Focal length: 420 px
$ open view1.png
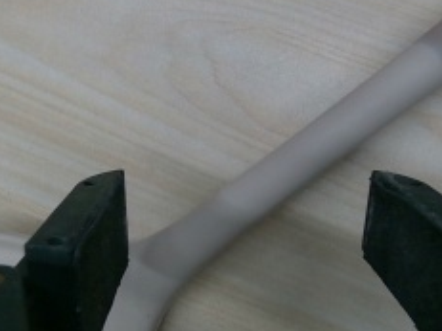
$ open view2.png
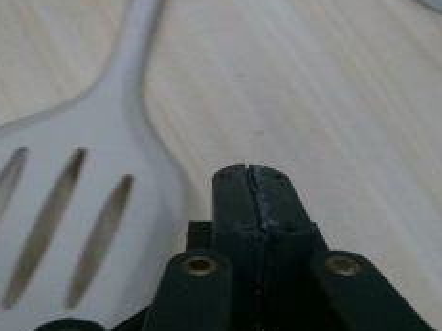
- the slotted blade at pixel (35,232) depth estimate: 16 cm.
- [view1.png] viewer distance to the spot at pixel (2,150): 13 cm.
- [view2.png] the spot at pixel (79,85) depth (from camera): 17 cm.
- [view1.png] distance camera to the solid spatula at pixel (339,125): 13 cm.
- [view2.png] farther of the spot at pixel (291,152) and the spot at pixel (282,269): The spot at pixel (291,152).
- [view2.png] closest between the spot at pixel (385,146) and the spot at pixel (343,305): The spot at pixel (343,305).
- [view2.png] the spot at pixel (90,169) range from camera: 16 cm.
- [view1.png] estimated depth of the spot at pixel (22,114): 14 cm.
